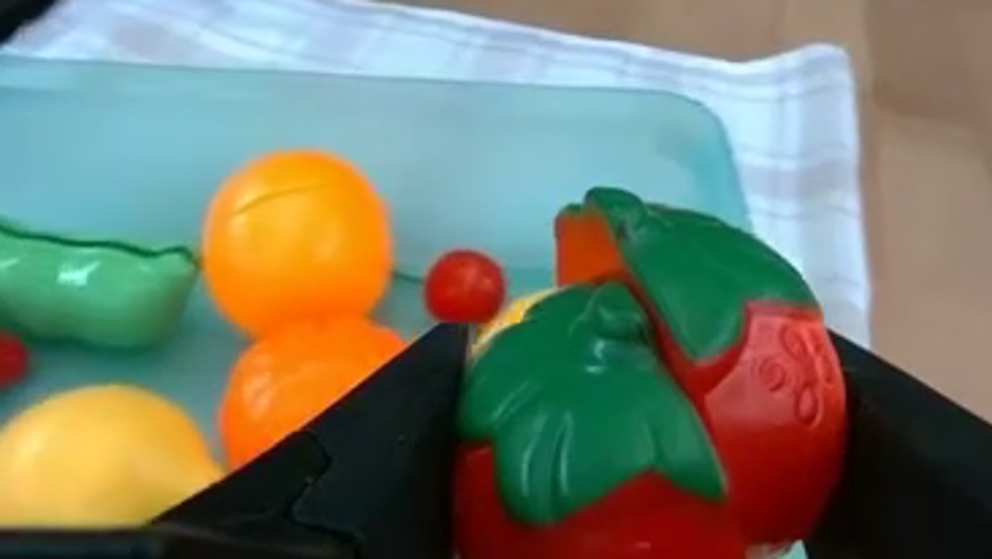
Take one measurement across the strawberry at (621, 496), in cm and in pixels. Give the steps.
Real size ≈ 2.4 cm
Edge pixels: (457, 538), (722, 471)
Size in the image = √((722 − 457)² + (538 − 471)²) = 273 px
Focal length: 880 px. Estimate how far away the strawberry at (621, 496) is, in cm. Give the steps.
Distance = focal length × real size ÷ size in the image = 880 × 2.4 ÷ 273 = 7.7 cm
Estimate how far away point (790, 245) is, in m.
0.315
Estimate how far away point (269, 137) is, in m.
0.269
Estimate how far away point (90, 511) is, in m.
0.181
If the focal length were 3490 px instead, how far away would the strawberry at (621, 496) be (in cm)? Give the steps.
Distance = focal length × real size ÷ size in the image = 3490 × 2.4 ÷ 273 = 30.7 cm
